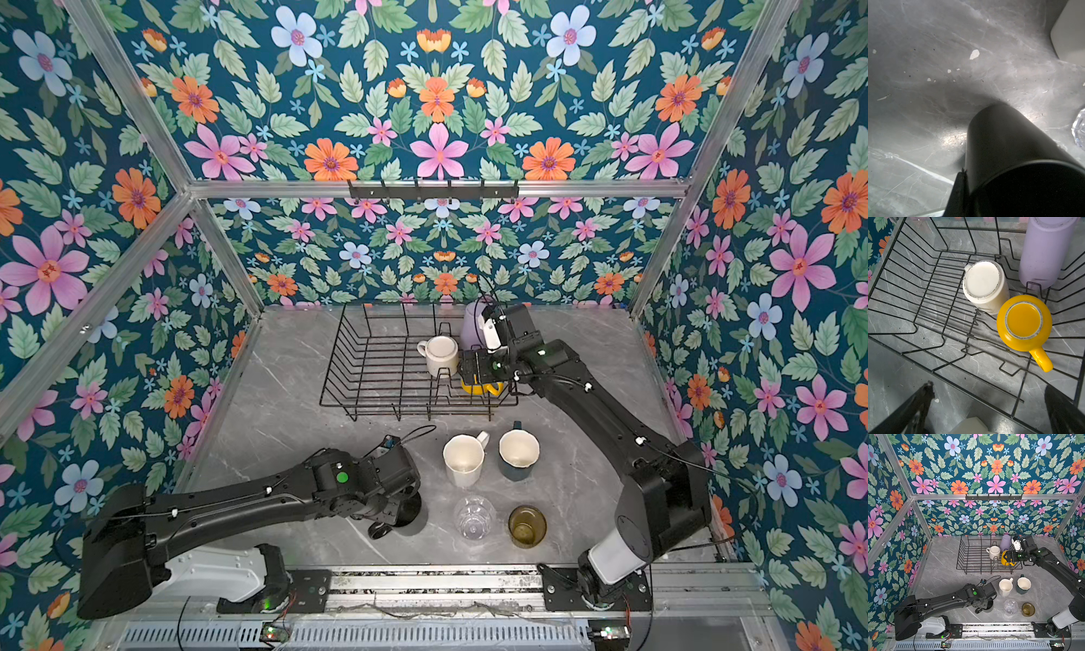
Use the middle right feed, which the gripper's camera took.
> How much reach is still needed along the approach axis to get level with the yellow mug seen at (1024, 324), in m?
Around 0.088 m
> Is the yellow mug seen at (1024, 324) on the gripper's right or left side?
Right
